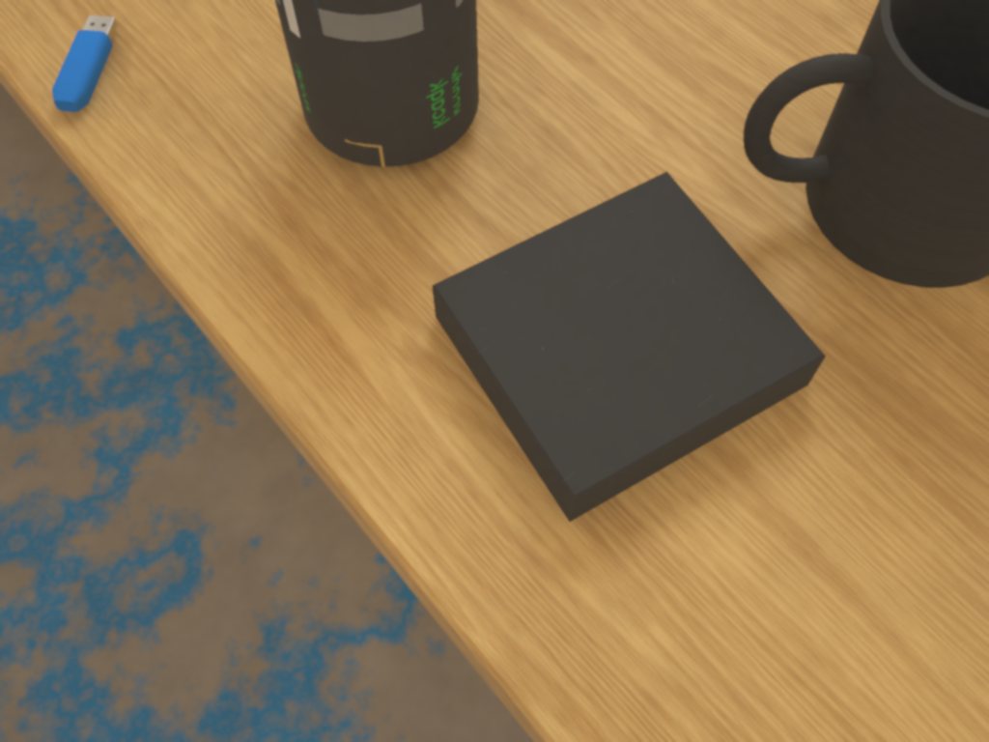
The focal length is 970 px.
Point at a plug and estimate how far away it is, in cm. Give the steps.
Location: (84, 64)
Edges: (67, 55), (102, 70)
Size in pixels = sqrt((102 - 67)^2 + (70 - 55)^2) = 38 px
Real size: about 1.6 cm
Depth = focal length * real size / size in pixels = 970 * 1.6 / 38 = 40.8 cm
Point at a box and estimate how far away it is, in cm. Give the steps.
Location: (622, 341)
Edges: (495, 407), (744, 263)
Size in pixels = sqrt((744 - 495)^2 + (407 - 263)^2) = 288 px
Real size: about 10.6 cm
Depth = focal length * real size / size in pixels = 970 * 10.6 / 288 = 35.7 cm
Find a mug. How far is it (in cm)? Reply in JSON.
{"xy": [897, 143], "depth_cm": 33.0}
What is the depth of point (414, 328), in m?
0.370
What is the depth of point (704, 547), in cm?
32.8
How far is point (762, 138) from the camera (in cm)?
35.3
